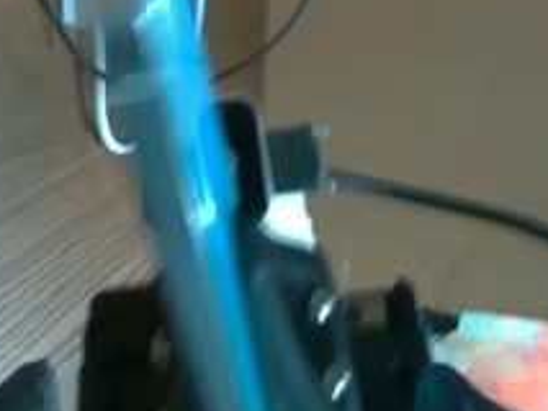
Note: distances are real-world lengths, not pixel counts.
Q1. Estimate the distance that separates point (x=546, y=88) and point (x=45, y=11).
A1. Around 539mm

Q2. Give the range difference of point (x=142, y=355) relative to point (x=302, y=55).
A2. Around -664mm

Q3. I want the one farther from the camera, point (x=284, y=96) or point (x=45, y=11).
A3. Point (x=284, y=96)

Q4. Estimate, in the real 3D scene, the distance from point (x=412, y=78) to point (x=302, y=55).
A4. Around 123mm

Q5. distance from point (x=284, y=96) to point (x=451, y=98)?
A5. Around 181mm

